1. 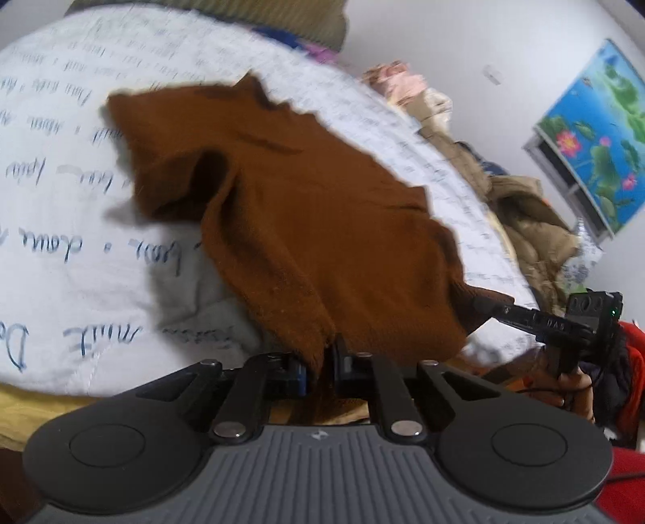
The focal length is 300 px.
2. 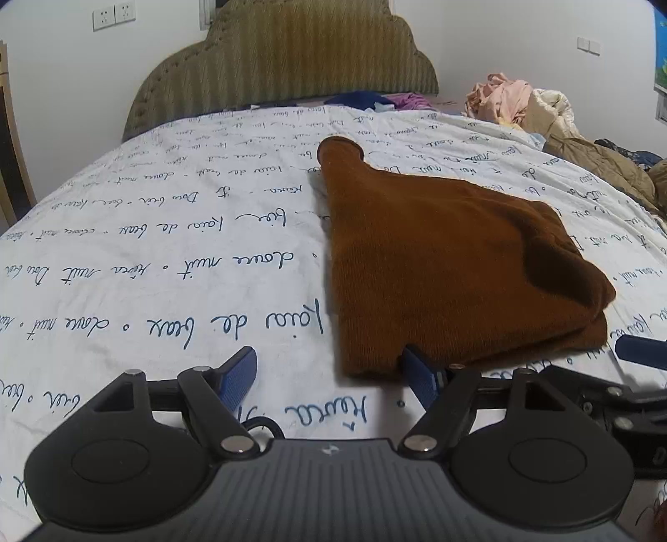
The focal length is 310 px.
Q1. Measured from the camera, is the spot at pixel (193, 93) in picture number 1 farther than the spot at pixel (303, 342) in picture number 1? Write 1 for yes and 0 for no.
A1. 1

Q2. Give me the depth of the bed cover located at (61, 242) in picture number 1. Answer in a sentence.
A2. The camera is 132 mm from the bed cover located at (61, 242) in picture number 1.

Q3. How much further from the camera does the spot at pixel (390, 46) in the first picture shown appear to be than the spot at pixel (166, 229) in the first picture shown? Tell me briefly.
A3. By about 1763 mm.

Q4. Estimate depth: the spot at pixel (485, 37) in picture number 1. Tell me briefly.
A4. 1580 mm, roughly.

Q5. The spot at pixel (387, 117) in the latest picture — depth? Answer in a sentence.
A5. The camera is 662 mm from the spot at pixel (387, 117) in the latest picture.

